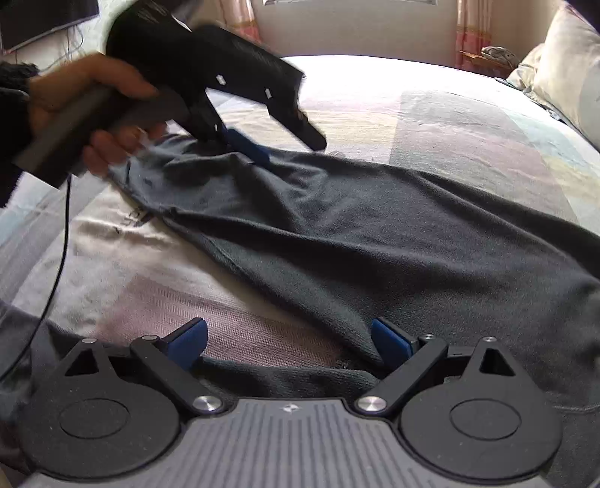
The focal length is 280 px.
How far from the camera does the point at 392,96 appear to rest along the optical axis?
45.2 cm

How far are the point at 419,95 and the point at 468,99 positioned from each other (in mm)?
142

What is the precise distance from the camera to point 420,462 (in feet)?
0.123

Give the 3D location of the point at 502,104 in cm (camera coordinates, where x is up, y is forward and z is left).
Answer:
(38.1, 46.9, -52.2)

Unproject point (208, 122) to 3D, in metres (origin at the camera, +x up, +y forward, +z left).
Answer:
(0.123, 0.226, 0.077)

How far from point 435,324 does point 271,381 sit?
3.76 inches

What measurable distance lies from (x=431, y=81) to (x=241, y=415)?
0.830 m

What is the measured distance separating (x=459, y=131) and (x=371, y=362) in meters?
0.364

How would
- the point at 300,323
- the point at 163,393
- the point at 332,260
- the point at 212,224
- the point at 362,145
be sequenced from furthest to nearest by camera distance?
the point at 362,145
the point at 212,224
the point at 332,260
the point at 300,323
the point at 163,393

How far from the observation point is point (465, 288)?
0.155m

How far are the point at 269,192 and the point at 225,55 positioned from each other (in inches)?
4.98

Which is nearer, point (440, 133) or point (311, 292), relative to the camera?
point (311, 292)

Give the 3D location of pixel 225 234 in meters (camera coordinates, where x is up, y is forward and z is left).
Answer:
(0.018, 0.216, 0.053)

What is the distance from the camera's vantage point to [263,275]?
0.182 meters

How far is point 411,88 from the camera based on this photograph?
0.504 m

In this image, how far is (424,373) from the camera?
66 millimetres

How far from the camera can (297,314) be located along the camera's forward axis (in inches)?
6.50

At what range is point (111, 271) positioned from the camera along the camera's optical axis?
0.693 feet

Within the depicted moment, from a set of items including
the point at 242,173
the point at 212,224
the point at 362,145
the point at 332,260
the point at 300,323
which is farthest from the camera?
the point at 362,145

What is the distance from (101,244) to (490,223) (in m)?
0.368

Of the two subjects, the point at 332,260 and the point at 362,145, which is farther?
the point at 362,145

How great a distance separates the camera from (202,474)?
0.036 meters

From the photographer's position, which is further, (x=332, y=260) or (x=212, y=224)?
(x=212, y=224)
